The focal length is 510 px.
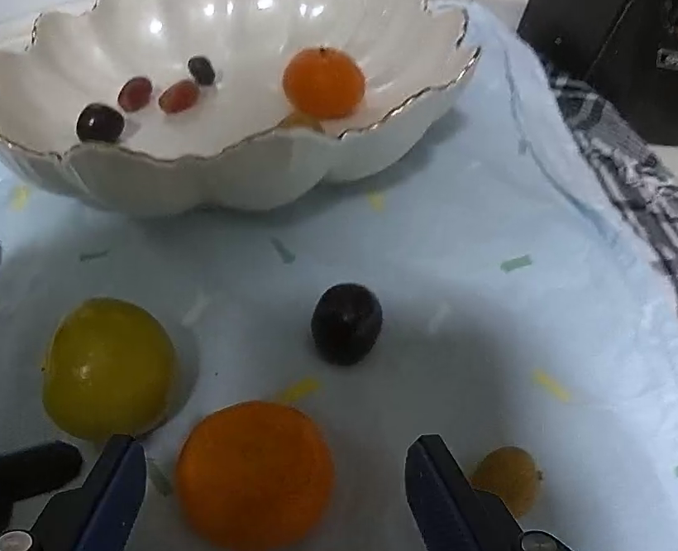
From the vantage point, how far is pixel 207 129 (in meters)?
0.285

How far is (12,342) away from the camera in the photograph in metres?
0.182

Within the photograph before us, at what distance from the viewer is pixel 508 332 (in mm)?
192

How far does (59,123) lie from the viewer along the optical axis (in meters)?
0.272

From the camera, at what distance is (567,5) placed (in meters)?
0.332

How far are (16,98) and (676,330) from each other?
0.363m

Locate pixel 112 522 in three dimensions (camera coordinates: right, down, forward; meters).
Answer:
(-0.044, 0.049, 0.085)

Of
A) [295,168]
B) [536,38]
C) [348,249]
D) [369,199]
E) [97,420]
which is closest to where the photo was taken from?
[97,420]

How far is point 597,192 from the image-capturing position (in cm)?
26.9

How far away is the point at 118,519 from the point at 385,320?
0.423ft

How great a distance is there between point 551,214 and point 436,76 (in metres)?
0.091

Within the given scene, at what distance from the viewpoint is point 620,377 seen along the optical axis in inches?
6.89

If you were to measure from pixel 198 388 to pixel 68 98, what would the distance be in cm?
23.4

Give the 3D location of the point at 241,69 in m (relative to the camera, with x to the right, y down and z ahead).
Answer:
(-0.066, -0.147, 0.337)

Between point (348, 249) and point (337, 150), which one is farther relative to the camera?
point (348, 249)

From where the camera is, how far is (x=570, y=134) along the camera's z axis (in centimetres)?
31.1

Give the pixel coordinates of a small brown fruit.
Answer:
(512, 476)

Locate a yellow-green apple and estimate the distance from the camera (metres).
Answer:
[111, 366], 0.138 metres

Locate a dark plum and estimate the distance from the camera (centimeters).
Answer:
(346, 323), 17.6 centimeters

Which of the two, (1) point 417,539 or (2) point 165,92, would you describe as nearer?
(1) point 417,539

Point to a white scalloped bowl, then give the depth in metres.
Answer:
[433, 34], 0.279 metres
